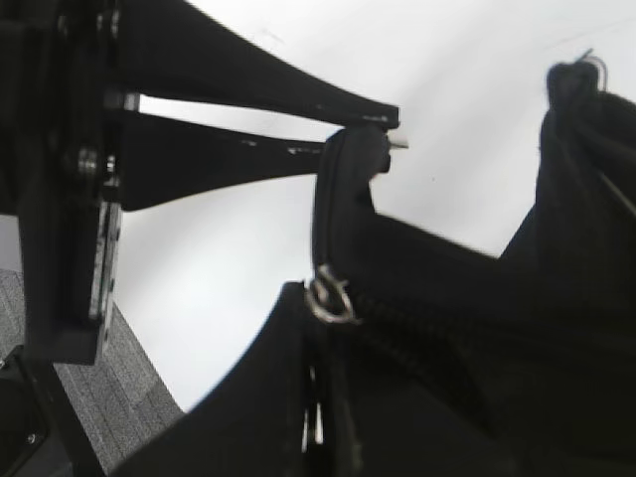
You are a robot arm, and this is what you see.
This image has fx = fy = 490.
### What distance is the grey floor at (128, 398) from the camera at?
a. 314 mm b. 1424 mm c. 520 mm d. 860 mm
b.

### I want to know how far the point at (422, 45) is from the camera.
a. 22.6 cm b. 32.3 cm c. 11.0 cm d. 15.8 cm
b.

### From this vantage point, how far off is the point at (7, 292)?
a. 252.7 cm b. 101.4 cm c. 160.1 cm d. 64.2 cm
c.

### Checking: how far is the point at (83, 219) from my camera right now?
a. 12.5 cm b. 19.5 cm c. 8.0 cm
a.

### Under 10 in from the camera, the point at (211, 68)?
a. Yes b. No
a.

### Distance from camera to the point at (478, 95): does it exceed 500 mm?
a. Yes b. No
b.

